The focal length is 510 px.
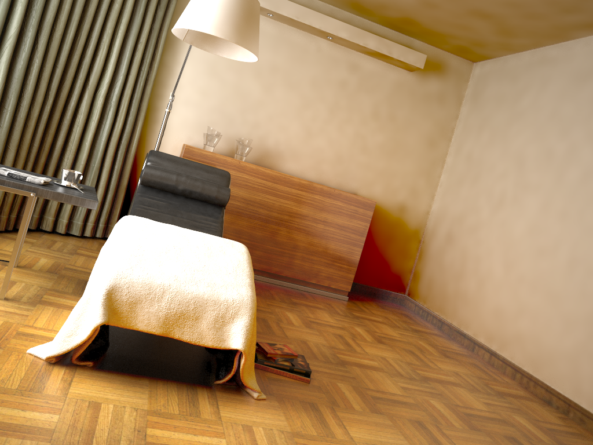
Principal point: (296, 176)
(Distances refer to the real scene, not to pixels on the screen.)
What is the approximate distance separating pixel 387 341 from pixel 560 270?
122 centimetres

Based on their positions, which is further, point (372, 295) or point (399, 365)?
point (372, 295)

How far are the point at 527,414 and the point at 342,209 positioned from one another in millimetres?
2017

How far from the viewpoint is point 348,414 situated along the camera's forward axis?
2.15 m

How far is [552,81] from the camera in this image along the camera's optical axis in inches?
155

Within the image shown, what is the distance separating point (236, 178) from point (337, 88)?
4.40 ft

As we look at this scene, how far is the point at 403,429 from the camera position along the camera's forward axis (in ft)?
7.10

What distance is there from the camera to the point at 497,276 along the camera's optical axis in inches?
153

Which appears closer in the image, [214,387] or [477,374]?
[214,387]

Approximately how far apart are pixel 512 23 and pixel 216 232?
269 centimetres

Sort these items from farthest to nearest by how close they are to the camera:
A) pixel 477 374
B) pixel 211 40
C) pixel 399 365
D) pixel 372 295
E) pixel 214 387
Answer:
1. pixel 372 295
2. pixel 477 374
3. pixel 399 365
4. pixel 211 40
5. pixel 214 387

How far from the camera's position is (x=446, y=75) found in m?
4.97

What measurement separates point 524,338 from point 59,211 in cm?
340

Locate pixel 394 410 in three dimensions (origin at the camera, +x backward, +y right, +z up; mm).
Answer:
(-2333, 448, -1067)

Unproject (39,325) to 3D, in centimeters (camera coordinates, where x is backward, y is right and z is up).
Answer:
(-212, -107, -62)

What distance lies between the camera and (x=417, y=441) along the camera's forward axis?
208cm

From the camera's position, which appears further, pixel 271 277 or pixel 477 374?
pixel 271 277

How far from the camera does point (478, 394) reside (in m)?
2.92

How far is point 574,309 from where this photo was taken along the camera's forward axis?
317cm

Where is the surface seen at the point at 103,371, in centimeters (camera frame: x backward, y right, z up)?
(-189, -71, -72)

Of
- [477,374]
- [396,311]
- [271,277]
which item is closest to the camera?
[477,374]

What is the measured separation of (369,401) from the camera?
2345 mm

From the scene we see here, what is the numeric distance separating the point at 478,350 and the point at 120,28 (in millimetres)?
3574
